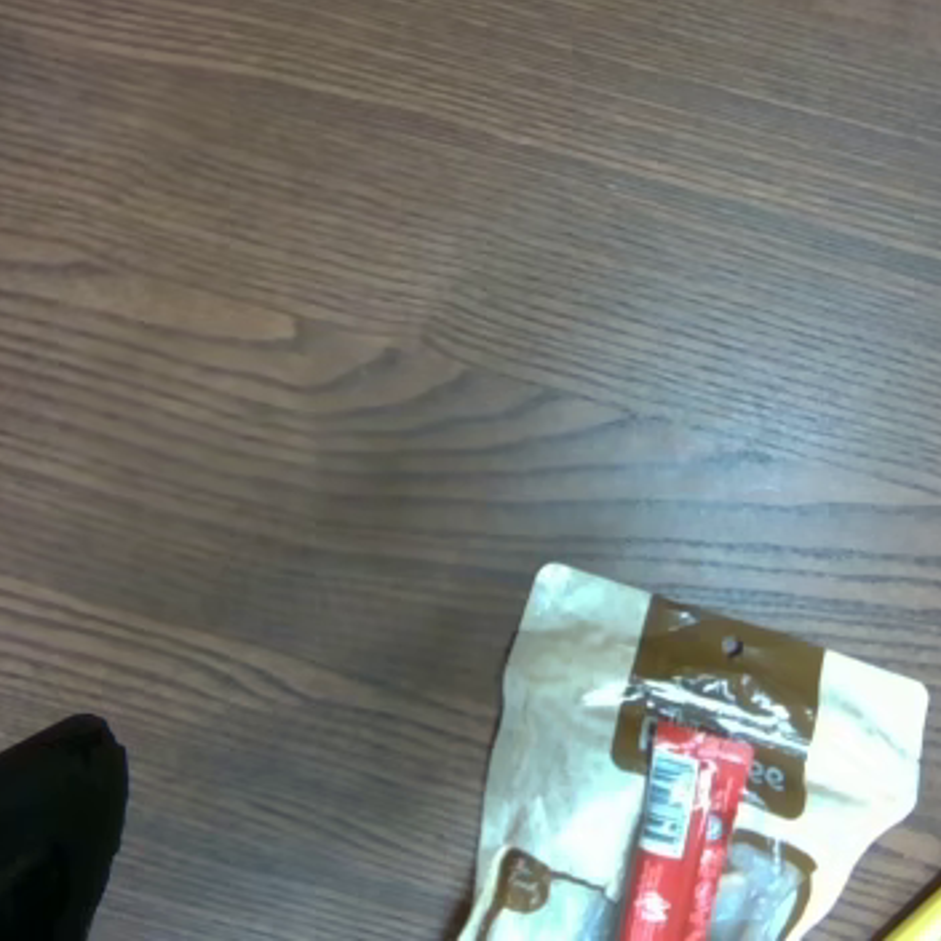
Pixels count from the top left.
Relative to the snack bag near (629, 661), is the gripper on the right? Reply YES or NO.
NO
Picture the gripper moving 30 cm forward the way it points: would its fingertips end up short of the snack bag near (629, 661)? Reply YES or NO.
NO
